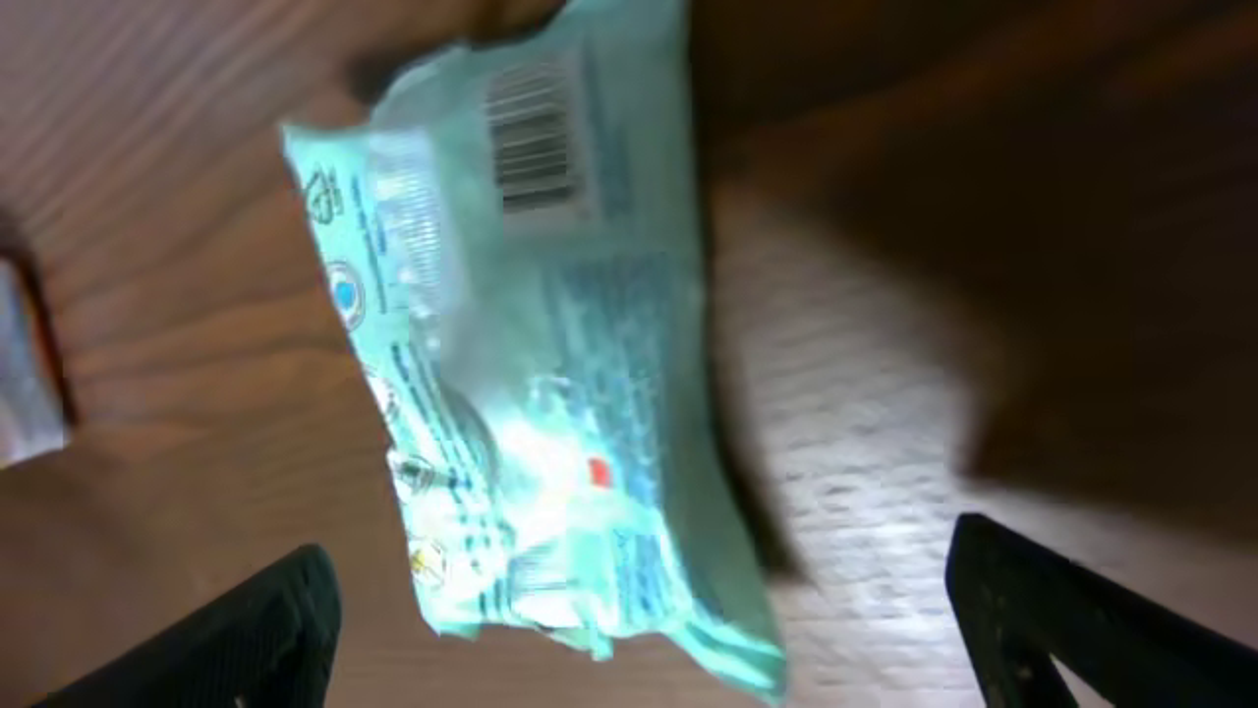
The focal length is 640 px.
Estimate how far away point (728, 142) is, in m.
0.11
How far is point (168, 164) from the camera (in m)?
0.18
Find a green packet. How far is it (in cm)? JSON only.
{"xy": [504, 213], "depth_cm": 9.9}
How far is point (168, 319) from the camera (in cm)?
19.9
